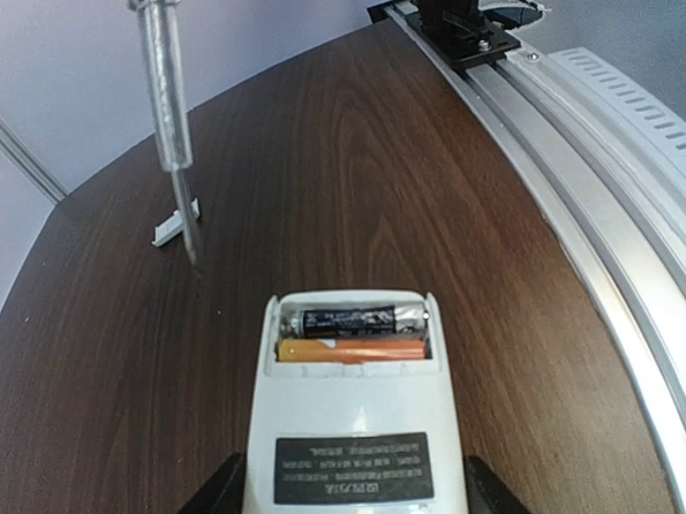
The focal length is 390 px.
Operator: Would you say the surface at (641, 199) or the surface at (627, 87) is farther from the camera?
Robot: The surface at (627, 87).
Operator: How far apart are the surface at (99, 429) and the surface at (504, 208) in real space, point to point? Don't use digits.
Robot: Twenty-nine centimetres.
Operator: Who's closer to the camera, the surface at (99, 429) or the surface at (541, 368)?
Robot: The surface at (541, 368).
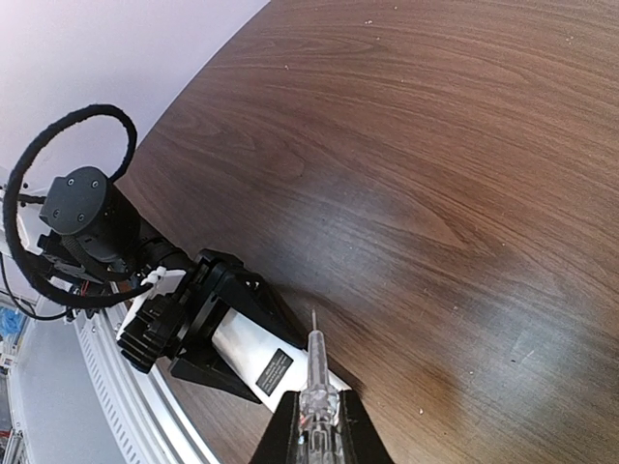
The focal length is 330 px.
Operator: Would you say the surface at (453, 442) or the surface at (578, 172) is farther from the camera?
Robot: The surface at (578, 172).
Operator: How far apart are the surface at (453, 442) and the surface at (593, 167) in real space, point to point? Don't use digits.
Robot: Twenty-three centimetres.
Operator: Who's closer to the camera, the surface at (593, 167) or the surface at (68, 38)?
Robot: The surface at (593, 167).
